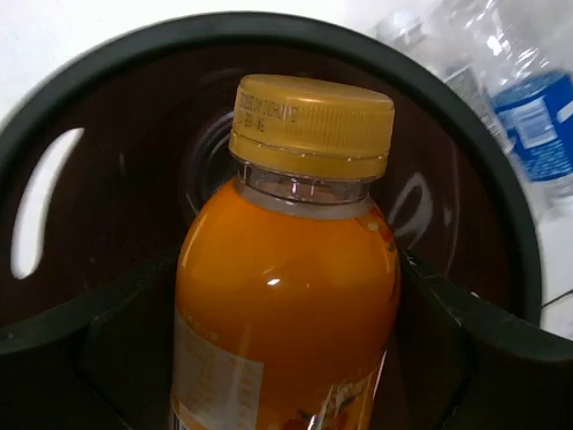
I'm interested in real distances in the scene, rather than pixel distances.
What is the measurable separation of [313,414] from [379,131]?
71 mm

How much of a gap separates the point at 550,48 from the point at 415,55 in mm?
115

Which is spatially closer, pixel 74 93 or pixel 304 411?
pixel 304 411

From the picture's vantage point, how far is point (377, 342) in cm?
11.3

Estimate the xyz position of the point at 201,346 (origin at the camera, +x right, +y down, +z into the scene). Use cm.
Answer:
(-2.0, 3.2, 11.0)

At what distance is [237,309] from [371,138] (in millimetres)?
50

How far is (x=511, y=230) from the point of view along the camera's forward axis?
0.15m

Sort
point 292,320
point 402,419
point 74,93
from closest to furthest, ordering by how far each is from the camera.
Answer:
point 292,320 → point 74,93 → point 402,419

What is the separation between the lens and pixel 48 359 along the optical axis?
7.0cm

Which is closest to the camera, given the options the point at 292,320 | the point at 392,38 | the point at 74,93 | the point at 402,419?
the point at 292,320

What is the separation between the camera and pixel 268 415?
4.37 inches

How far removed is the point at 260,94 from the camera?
10.3cm

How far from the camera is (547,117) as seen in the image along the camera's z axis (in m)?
0.32

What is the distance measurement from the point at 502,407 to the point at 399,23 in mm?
311

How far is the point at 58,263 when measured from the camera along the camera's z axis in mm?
192

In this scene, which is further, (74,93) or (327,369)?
(74,93)

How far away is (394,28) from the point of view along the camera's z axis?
323mm

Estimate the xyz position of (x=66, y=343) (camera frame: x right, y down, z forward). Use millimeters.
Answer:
(-36, 21, 75)

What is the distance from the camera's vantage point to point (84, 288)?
0.20 meters

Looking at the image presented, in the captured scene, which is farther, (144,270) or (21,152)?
(21,152)

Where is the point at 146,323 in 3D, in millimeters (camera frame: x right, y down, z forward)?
(-33, 26, 109)

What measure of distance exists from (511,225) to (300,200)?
8.1 centimetres
